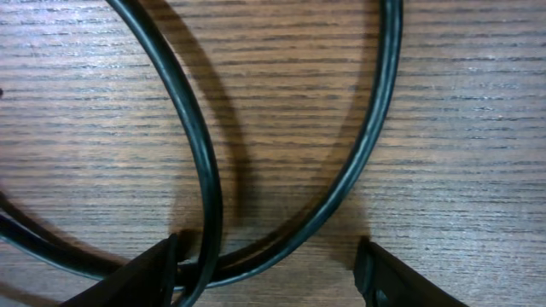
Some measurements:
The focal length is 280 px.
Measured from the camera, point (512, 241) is 0.093 m away.
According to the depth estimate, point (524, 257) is 0.095 m from the camera.
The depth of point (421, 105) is 0.078 m.
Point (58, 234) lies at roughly 0.097 m from the camera.
